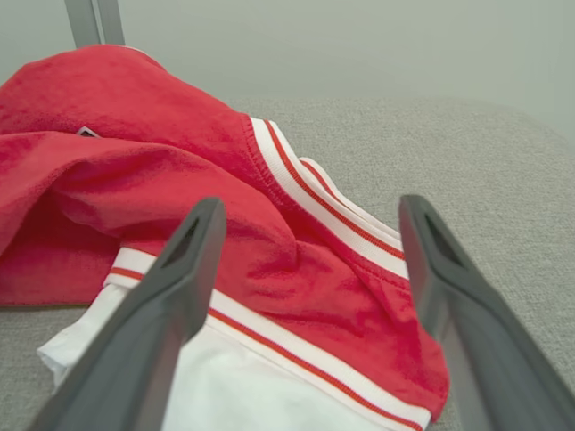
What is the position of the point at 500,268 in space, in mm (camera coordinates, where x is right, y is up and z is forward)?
(125, -31, 260)

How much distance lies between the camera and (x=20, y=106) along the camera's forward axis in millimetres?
242

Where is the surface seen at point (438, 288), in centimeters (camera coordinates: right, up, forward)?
(2.8, -1.3, 8.2)

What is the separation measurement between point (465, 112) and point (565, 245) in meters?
0.21

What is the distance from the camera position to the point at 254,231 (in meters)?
0.21

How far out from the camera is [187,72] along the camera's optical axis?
726 millimetres

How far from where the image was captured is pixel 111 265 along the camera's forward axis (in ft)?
0.70

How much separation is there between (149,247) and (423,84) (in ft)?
2.31

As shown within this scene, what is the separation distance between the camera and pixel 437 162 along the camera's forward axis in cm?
34.9

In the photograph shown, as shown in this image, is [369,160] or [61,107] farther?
[369,160]

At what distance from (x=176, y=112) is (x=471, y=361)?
0.658ft

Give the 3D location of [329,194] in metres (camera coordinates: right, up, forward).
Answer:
(0.022, 0.011, 0.227)

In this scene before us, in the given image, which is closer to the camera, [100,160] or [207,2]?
[100,160]

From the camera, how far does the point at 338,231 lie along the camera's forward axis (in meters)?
0.22

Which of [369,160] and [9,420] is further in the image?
[369,160]

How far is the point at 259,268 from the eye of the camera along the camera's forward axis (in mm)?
211

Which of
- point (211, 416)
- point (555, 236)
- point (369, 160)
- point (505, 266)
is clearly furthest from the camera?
point (369, 160)

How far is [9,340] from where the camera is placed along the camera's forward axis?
0.678ft

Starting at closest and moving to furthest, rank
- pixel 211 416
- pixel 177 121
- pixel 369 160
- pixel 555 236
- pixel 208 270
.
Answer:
1. pixel 208 270
2. pixel 211 416
3. pixel 177 121
4. pixel 555 236
5. pixel 369 160

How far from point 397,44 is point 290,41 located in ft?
0.61

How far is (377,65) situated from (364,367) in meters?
0.66

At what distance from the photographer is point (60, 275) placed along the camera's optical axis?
216 mm

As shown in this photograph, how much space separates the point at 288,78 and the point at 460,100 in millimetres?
349
